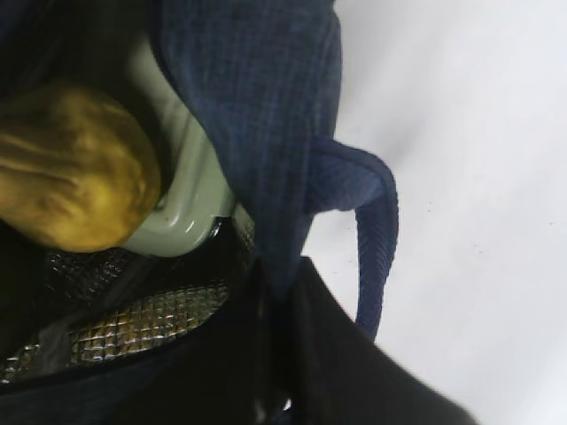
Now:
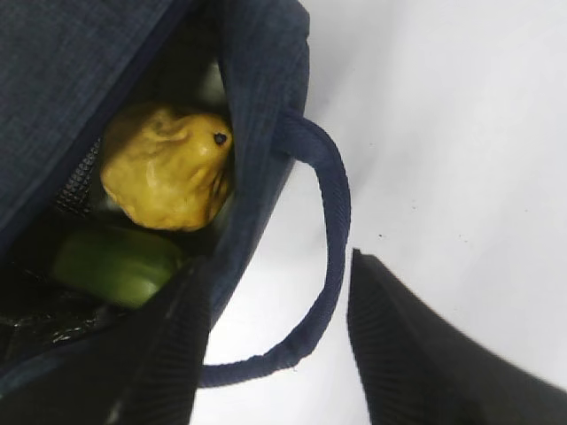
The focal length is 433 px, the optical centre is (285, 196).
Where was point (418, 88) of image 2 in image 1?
[448, 76]
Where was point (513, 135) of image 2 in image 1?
[546, 140]
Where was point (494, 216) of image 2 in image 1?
[514, 229]
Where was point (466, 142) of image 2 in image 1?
[494, 144]
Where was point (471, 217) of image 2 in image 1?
[489, 228]
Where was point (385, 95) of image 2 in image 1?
[410, 80]
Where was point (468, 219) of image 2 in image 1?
[485, 229]
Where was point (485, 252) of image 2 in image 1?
[499, 268]
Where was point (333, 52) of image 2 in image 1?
[355, 23]
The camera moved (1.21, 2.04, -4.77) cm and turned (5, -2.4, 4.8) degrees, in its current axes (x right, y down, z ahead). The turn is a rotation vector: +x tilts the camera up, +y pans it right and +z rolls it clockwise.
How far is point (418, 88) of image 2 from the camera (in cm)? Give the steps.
Same point in image 1: (448, 76)
Lens distortion: small
Corrected for the turn = (448, 76) rotated by (-5, 2.4, -4.8) degrees = (456, 100)
Shift in x = 456 − 418 = 38 px
Pixels from centre = 456 − 285 = 171 px
Depth = (focal length × move right − pixels from centre × move ahead) / shift = (433 × 1.21 − 171 × (-4.77)) / 38 = (523.93 − (-815.67)) / 38 = 1339.6 / 38 = 35.3 cm
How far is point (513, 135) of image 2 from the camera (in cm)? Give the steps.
Same point in image 1: (546, 140)
Lens distortion: small
Corrected for the turn = (546, 140) rotated by (-5, 2.4, -4.8) degrees = (564, 154)
Shift in x = 564 − 513 = 51 px
Pixels from centre = 564 − 285 = 279 px
Depth = (focal length × move right − pixels from centre × move ahead) / shift = (433 × 1.21 − 279 × (-4.77)) / 51 = (523.93 − (-1330.83)) / 51 = 1854.76 / 51 = 36.4 cm
